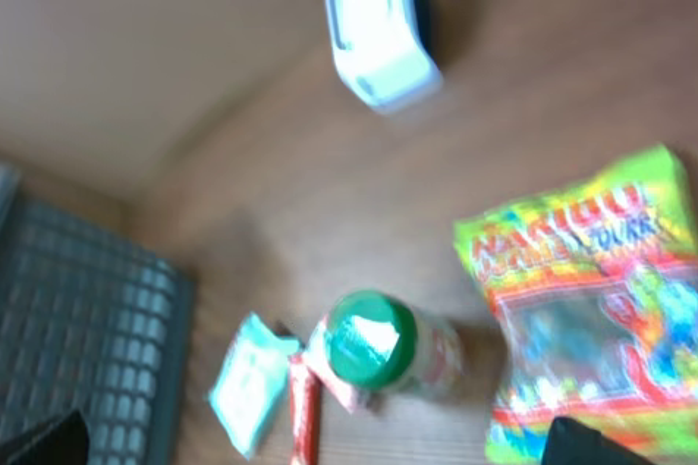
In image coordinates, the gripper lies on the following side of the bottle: left.
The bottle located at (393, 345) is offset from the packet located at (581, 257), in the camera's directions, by 11.0 centimetres left, 5.6 centimetres down and 1.9 centimetres forward.
